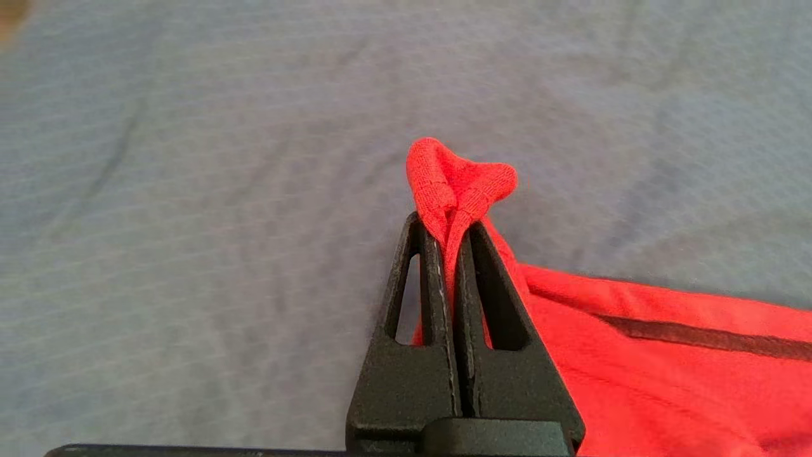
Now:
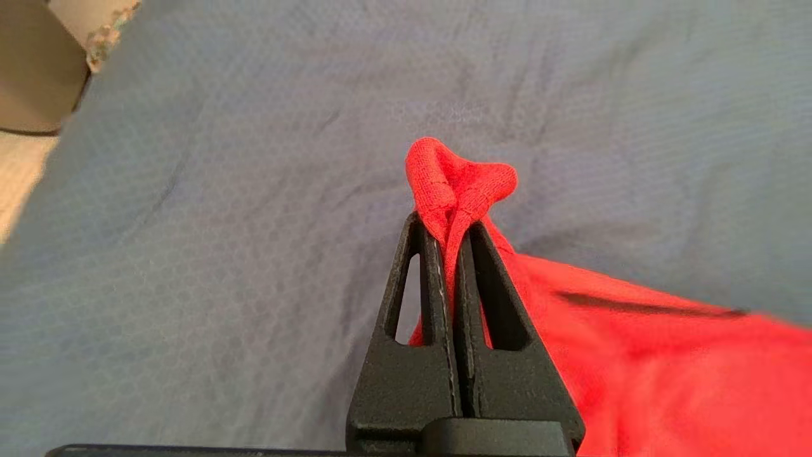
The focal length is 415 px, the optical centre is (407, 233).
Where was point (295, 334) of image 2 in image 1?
[301, 380]
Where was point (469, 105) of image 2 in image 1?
[559, 29]
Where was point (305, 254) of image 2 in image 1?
[317, 257]
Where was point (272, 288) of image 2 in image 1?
[268, 310]
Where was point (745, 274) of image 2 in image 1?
out of view
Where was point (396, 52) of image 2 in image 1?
out of view
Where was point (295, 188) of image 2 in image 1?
[302, 155]
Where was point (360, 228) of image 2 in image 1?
[399, 218]
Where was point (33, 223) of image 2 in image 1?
out of view
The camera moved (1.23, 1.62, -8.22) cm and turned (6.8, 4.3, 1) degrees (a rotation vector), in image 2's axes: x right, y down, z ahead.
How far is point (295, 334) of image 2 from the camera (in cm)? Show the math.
Same point in image 1: (301, 380)
Lens distortion: small
With the camera's turn undone = (301, 380) rotated by (-6.8, -4.3, -1) degrees = (264, 445)
Parallax in y = 445 - 334 = 111 px
Pixels from centre = 445 - 233 = 212 px
Depth = (focal length * move down - pixels from centre * move ahead) / parallax = (415 * 1.62 - 212 * (-8.22)) / 111 = (672.3 - (-1742.64)) / 111 = 2414.94 / 111 = 21.8 cm
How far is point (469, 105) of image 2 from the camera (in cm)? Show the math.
Same point in image 1: (559, 29)
Lens distortion: small
With the camera's turn undone = (559, 29) rotated by (-6.8, -4.3, -1) degrees = (515, 89)
Parallax in x = 515 - 469 = 46 px
Pixels from centre = 515 - 407 = 108 px
Depth = (focal length * move right - pixels from centre * move ahead) / parallax = (415 * 1.23 - 108 * (-8.22)) / 46 = (510.45 - (-887.76)) / 46 = 1398.21 / 46 = 30.4 cm
